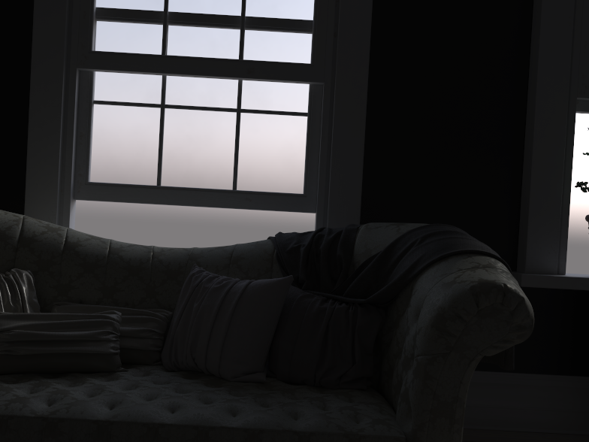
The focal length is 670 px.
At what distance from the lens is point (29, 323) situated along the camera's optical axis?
2.62 metres

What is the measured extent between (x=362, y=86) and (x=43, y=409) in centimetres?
236

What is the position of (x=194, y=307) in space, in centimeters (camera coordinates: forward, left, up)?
(282, 42, -37)

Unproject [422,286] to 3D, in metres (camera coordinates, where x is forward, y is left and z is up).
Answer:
(2.46, -0.47, -0.24)

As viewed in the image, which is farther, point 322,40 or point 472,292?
point 322,40

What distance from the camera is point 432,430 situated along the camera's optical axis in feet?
7.00

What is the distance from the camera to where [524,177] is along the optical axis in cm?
380

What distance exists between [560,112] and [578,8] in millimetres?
589

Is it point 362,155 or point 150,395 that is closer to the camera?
point 150,395

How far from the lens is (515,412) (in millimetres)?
3783

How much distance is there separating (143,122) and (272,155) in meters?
0.75

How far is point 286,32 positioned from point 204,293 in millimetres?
1664

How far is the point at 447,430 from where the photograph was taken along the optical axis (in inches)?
83.9

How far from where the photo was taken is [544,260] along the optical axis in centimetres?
370

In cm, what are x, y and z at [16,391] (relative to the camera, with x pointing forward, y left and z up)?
(233, 99, -60)

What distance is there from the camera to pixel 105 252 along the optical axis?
317cm

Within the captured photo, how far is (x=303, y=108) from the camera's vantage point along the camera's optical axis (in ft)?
12.5

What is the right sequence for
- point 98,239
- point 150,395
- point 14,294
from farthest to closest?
point 98,239 > point 14,294 > point 150,395

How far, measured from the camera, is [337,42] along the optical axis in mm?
3696

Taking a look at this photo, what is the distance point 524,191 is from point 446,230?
128 centimetres

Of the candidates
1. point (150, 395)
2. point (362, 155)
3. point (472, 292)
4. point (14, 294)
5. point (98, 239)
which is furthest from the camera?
point (362, 155)

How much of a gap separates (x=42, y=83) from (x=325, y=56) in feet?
5.10

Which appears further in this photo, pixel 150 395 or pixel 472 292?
pixel 150 395
